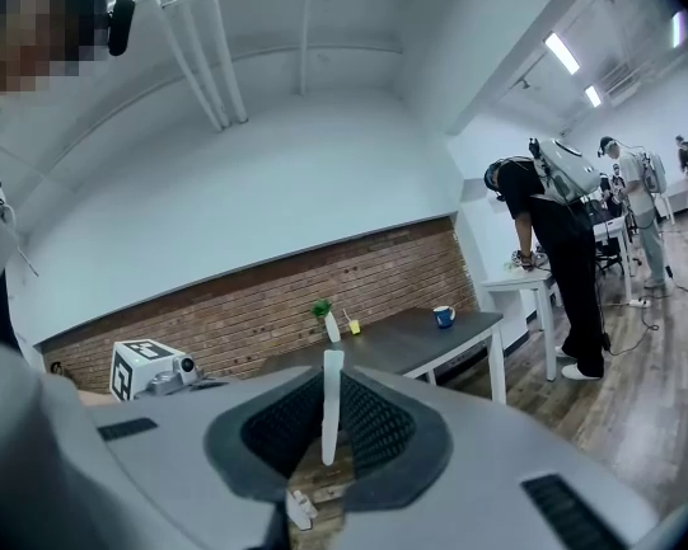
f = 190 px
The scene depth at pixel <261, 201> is 4 ft.
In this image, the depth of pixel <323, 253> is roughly 5 ft.
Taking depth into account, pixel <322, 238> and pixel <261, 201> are 2 ft apart.
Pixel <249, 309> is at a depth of 4 ft.
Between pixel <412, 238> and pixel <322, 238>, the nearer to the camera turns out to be pixel <322, 238>.
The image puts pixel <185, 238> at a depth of 4 ft.
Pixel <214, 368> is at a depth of 4 ft.
